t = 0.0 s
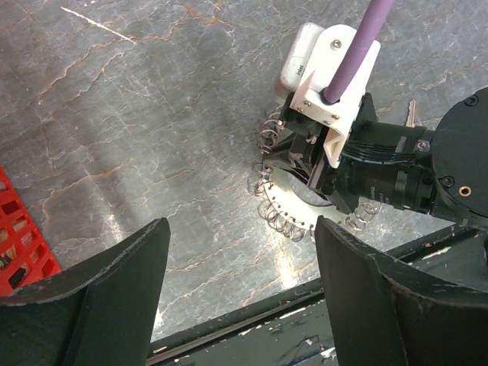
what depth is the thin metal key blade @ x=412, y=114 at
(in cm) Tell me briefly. Looks like 39 cm.
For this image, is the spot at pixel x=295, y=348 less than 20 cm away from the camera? No.
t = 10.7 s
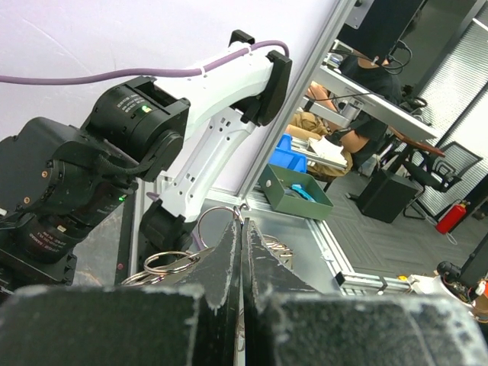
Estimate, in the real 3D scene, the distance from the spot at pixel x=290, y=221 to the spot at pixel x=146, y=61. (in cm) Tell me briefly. They're about 58 cm apart.
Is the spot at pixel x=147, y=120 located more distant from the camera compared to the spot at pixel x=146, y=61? No.
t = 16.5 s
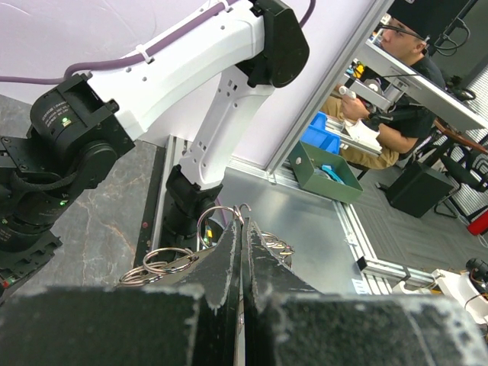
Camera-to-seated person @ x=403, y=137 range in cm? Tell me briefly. That's 152 cm.
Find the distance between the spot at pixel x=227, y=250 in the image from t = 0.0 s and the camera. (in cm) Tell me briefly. Depth: 35 cm.
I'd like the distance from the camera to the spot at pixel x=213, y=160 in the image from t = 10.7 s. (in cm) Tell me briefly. Its depth is about 53 cm.
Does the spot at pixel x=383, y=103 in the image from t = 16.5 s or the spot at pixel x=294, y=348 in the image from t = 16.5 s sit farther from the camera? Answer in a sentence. The spot at pixel x=383, y=103 in the image from t = 16.5 s, it's more distant.
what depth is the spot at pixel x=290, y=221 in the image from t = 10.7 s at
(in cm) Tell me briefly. It's about 98 cm away.
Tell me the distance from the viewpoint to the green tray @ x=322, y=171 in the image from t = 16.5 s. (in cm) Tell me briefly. 100 cm or so.
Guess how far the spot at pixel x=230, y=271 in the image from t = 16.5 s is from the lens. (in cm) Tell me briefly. It's roughly 9 cm from the lens.
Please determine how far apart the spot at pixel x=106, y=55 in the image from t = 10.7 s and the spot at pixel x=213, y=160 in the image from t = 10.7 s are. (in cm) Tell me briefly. Around 36 cm, point to point.
